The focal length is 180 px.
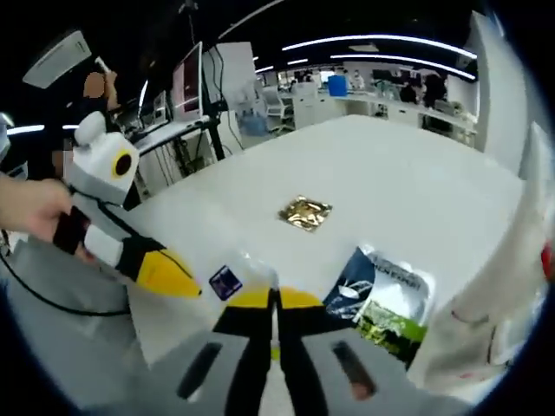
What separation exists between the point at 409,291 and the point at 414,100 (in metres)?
3.483

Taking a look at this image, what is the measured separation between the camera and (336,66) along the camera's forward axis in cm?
392.4

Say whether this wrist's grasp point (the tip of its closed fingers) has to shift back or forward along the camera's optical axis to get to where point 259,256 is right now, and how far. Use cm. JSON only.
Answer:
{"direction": "forward", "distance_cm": 8.3}

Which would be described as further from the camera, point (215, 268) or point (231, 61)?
point (231, 61)

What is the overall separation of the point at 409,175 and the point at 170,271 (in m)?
0.426

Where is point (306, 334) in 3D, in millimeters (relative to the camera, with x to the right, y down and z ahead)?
(12, 50, 58)

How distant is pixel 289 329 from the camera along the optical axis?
0.204 ft

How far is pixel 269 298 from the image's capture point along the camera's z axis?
0.091 m

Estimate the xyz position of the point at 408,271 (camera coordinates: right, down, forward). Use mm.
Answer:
(145, 71, 151)

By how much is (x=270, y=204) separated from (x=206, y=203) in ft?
0.411

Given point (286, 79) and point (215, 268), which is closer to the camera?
point (215, 268)

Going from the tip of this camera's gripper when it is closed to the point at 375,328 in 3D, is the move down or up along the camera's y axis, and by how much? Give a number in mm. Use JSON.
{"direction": "down", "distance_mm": 51}

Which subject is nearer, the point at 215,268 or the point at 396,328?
the point at 396,328

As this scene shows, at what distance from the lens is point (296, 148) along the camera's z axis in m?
0.489

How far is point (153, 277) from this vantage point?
0.303 ft

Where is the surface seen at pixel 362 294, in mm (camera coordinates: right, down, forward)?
(83, 84, 145)

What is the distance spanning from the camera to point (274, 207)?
0.285 metres

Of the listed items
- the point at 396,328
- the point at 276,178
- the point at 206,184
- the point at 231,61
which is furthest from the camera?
the point at 231,61

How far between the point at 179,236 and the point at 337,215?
24.3 centimetres

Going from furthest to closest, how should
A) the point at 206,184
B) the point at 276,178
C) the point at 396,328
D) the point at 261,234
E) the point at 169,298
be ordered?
the point at 206,184, the point at 276,178, the point at 261,234, the point at 169,298, the point at 396,328

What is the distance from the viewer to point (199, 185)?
0.394 m

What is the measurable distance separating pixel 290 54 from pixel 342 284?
599.7cm

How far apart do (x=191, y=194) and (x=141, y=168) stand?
1532mm

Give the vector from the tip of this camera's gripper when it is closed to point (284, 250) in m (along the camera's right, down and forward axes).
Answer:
(-0.002, -0.003, 0.084)

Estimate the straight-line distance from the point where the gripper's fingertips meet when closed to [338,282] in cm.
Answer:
6.4

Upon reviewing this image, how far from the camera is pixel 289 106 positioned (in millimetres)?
2949

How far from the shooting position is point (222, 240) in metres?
0.240
